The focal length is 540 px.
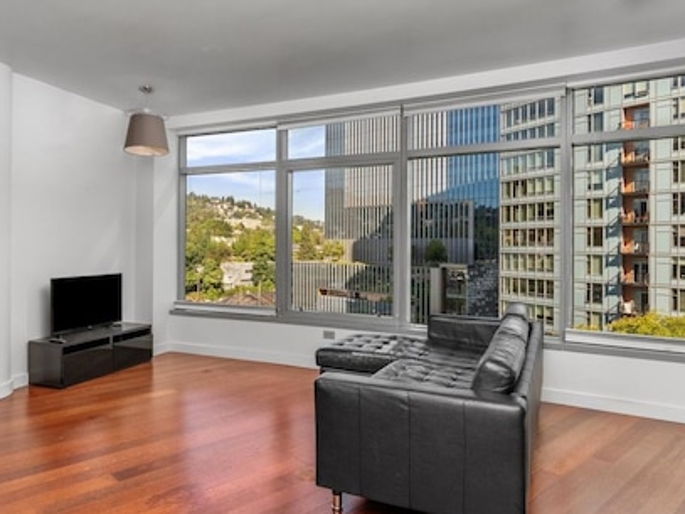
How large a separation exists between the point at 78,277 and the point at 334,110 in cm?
310

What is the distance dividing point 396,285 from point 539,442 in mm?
2078

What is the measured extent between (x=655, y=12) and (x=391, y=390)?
10.1 feet

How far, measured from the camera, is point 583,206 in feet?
15.4

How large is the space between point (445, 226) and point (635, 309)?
1.67 meters

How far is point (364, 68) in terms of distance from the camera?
468cm

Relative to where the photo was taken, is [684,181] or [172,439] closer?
[172,439]

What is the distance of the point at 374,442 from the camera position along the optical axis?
2553 millimetres

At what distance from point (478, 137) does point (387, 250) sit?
1.37m

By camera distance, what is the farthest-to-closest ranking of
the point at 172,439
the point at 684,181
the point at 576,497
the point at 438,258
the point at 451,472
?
the point at 438,258, the point at 684,181, the point at 172,439, the point at 576,497, the point at 451,472

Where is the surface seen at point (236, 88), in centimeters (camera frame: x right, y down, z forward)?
(-105, -166, 521)

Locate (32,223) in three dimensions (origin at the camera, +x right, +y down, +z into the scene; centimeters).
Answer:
(-292, -32, 487)

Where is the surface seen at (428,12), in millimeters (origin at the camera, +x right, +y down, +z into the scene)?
(555, -1608, 3575)

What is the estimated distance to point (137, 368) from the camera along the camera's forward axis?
555cm

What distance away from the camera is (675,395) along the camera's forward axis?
4261mm

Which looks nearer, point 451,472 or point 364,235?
point 451,472

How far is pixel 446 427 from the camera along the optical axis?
2402 millimetres

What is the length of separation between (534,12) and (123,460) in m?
3.85

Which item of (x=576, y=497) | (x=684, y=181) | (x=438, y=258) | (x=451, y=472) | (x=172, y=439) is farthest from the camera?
(x=438, y=258)

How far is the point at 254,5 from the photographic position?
3.35 m

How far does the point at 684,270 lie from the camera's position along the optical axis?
14.5ft

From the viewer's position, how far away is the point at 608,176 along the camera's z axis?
4.60 metres

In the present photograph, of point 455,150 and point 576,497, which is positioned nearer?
point 576,497
